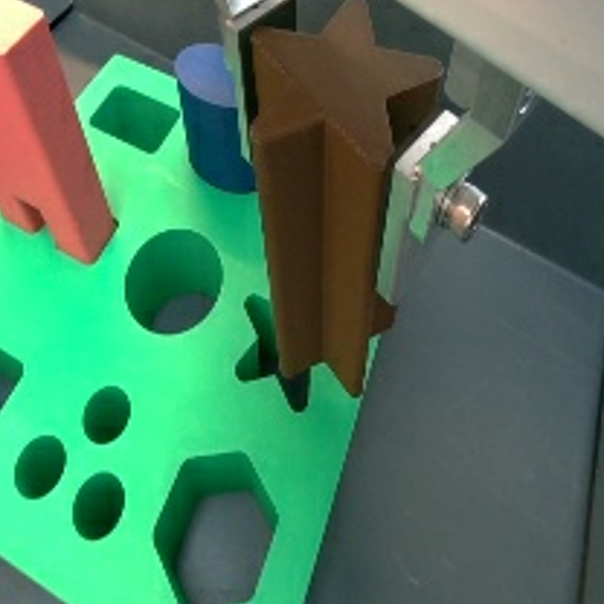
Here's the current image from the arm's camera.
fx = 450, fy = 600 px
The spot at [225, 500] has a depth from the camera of 250 mm.
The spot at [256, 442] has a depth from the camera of 213 mm.
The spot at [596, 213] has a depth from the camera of 294 mm.
